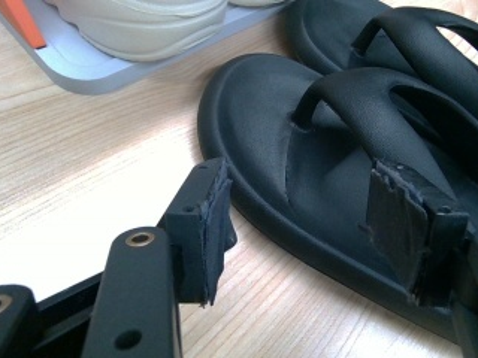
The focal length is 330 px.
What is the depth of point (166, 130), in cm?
18.2
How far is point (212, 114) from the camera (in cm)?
17.7
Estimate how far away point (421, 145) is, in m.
0.148
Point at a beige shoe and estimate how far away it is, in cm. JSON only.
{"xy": [142, 30], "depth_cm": 16.0}
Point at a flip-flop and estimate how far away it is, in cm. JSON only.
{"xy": [299, 161], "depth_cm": 18.1}
